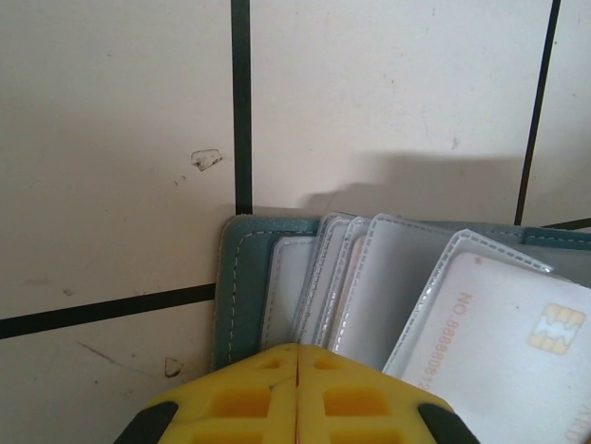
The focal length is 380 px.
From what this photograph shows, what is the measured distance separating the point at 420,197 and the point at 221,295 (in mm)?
62

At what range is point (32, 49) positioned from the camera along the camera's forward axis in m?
0.061

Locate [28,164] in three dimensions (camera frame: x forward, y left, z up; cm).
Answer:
(6.5, 4.7, 1.0)

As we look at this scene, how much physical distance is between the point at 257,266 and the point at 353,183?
33mm

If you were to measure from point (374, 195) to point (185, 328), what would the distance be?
2.28 inches

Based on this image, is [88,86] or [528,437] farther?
[528,437]

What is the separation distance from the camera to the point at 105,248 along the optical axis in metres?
0.074

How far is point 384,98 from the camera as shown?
0.095 m

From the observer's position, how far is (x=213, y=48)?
0.242ft

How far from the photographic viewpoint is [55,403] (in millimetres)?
76

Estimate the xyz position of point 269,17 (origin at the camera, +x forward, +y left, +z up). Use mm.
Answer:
(77, 5, 42)

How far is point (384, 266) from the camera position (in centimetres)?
8.7

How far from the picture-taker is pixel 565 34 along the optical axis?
0.391 feet

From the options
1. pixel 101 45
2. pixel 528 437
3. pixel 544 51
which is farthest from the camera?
pixel 544 51

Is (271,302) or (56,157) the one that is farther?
(271,302)

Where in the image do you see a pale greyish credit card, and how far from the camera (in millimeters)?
(522,347), 82 millimeters

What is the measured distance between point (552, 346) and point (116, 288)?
0.307ft

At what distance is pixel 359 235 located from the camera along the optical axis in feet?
0.282
